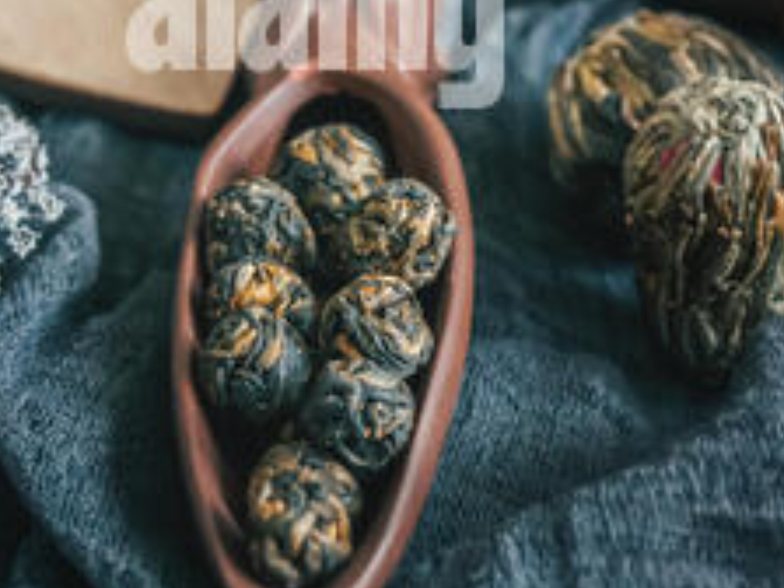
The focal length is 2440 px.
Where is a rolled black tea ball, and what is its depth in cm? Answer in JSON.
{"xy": [719, 218], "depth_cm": 33.2}
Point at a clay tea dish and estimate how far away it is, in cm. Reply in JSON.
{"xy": [250, 148], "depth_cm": 34.9}
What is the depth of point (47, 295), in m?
0.353
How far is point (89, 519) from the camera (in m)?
0.328
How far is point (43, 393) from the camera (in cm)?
34.2
